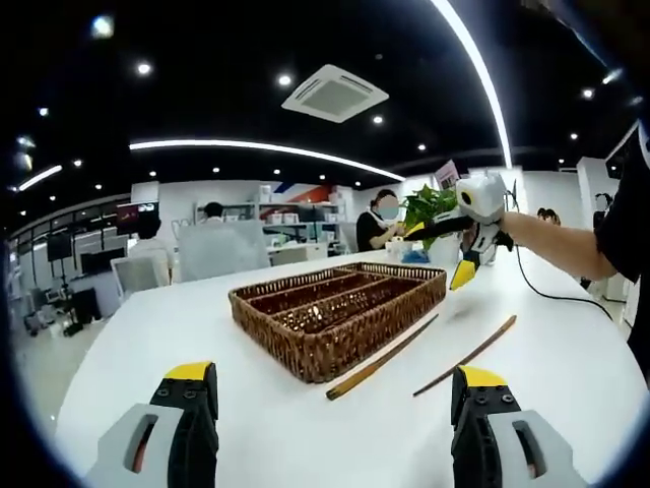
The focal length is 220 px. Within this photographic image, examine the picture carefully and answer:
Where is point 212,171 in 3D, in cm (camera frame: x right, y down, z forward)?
(-306.8, -228.9, 428.1)

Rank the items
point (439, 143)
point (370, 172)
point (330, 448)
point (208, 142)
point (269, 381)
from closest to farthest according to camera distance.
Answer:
point (330, 448) → point (269, 381) → point (208, 142) → point (439, 143) → point (370, 172)

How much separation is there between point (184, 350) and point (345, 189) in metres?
6.335

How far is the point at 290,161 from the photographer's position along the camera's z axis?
4.828 metres

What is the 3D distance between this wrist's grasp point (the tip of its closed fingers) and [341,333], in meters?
0.065

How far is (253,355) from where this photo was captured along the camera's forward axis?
22.9 centimetres

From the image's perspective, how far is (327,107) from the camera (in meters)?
2.118

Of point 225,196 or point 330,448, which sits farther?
point 225,196

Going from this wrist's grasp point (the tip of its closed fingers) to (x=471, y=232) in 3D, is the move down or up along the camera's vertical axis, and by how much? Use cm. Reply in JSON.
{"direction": "up", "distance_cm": 10.7}

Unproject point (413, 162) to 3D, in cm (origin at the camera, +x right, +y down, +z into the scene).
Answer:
(185.8, -247.2, 454.8)

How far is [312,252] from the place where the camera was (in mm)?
3330

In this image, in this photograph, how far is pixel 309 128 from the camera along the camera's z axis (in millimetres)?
3093

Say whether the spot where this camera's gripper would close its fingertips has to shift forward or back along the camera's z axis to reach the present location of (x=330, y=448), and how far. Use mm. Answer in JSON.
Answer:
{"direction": "back", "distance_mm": 21}

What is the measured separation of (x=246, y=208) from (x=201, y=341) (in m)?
5.713

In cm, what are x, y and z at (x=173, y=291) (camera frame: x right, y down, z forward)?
(-55.5, 9.1, 56.7)

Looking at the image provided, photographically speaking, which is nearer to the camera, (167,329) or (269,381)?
(269,381)

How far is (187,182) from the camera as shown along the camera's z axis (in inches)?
164.08

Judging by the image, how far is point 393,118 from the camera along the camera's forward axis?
2810 mm

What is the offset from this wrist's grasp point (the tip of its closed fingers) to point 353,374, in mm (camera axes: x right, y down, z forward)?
(18, 54, 59)

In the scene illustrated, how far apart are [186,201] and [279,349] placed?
568.6 cm

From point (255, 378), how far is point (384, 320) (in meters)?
0.154

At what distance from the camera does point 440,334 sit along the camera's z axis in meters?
0.248

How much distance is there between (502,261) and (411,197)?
47.6 centimetres

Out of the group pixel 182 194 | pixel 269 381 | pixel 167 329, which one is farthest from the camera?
pixel 182 194

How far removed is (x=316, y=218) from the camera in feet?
13.810

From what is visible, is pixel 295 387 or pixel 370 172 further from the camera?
pixel 370 172

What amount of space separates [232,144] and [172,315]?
355.9cm
